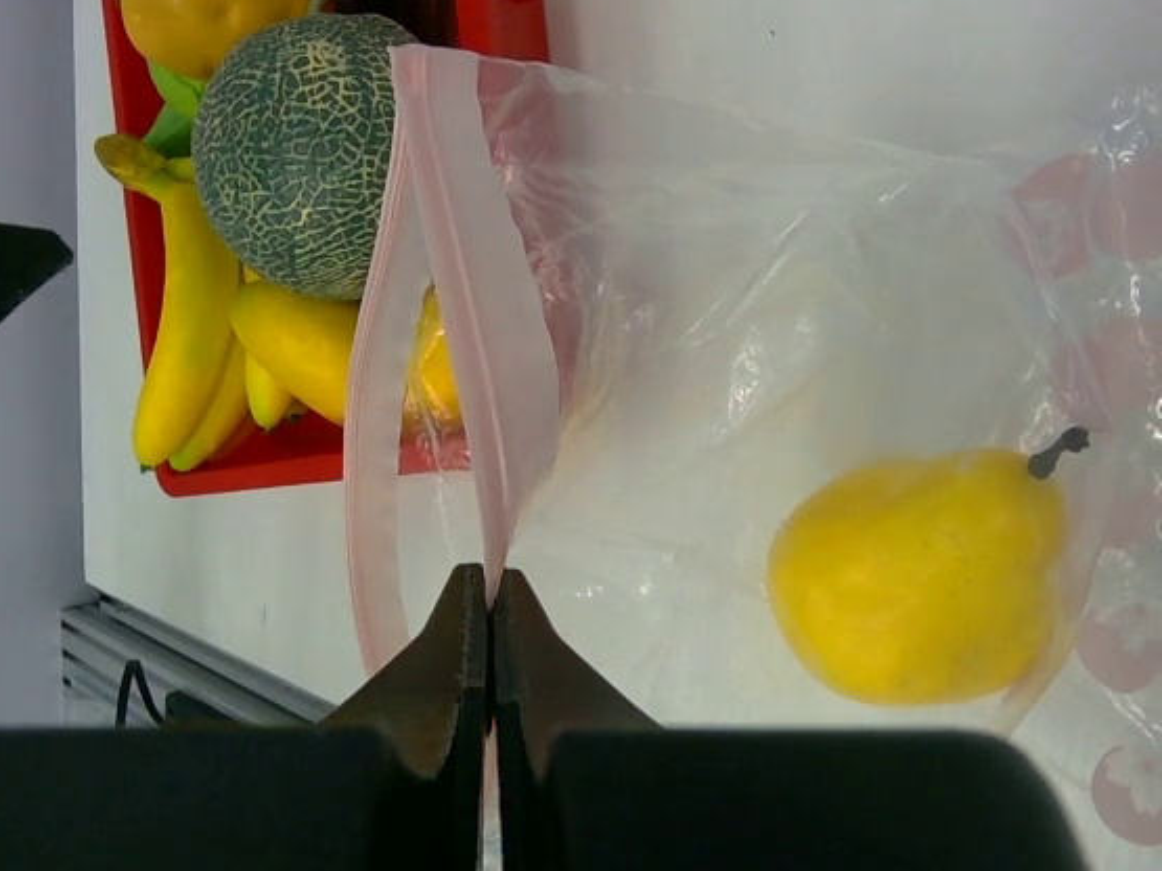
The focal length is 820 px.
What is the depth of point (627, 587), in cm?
38.4
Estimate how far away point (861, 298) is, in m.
0.32
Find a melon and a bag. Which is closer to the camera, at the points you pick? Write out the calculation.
Melon: at (294, 124), depth ≈ 30.0 cm
Bag: at (708, 310), depth ≈ 34.8 cm
Compare the depths: 30.0 < 34.8
Answer: melon
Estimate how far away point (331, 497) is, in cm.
52.5
